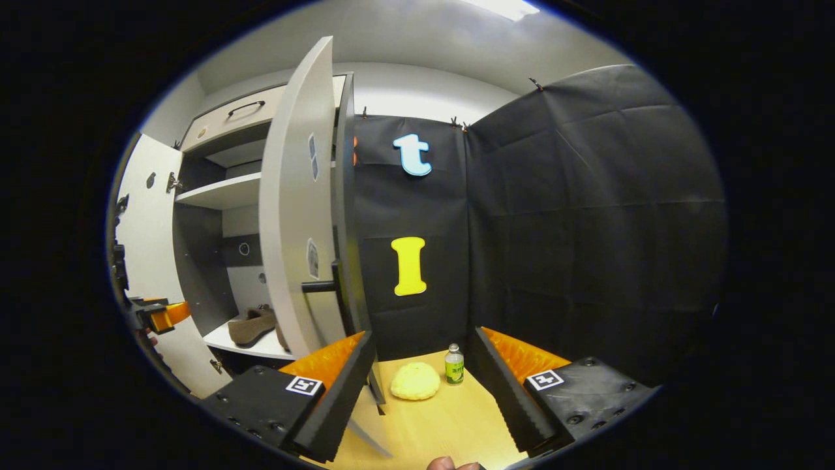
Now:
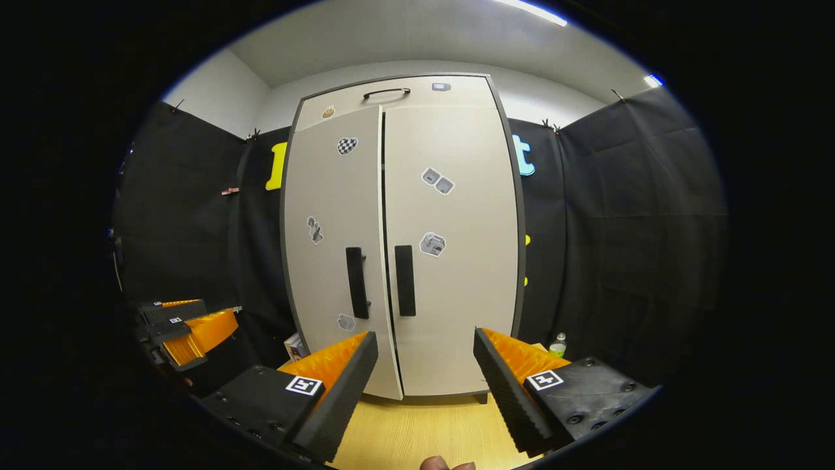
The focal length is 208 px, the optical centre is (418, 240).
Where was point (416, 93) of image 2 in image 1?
[269, 104]
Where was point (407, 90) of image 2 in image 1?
[262, 103]
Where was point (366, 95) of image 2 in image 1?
[231, 112]
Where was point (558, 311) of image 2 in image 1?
[470, 316]
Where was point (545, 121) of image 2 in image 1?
[454, 119]
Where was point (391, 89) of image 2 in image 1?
[251, 103]
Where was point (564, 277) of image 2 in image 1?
[471, 279]
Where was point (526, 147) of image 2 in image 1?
[424, 147]
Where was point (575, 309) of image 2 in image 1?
[486, 312]
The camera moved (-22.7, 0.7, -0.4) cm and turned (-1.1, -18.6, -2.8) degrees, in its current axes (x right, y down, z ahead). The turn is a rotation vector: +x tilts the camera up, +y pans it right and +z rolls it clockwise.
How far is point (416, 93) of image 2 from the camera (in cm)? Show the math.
Match in image 1: (269, 104)
Lens distortion: too large to triangulate
Estimated depth ≈ 38.0 cm
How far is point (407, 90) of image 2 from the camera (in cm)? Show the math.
Match in image 1: (262, 103)
Lens distortion: too large to triangulate
Estimated depth ≈ 37.4 cm
